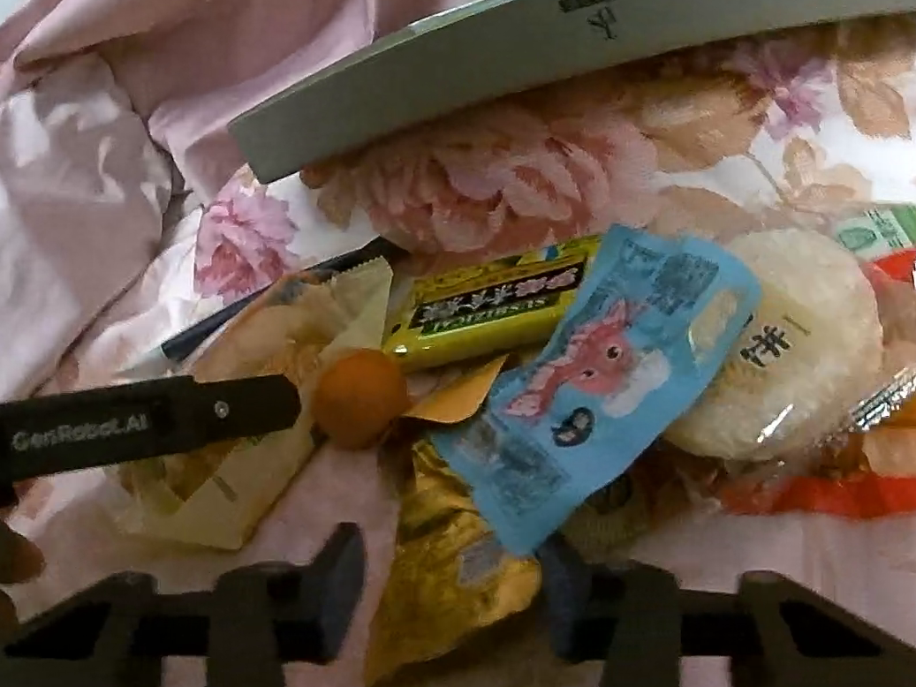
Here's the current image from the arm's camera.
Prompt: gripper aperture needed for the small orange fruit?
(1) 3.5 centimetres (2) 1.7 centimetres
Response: 1

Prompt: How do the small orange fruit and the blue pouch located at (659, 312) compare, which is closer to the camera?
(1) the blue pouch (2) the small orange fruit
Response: 1

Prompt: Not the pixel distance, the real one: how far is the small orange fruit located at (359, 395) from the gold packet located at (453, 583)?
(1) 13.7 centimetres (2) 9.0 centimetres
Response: 2

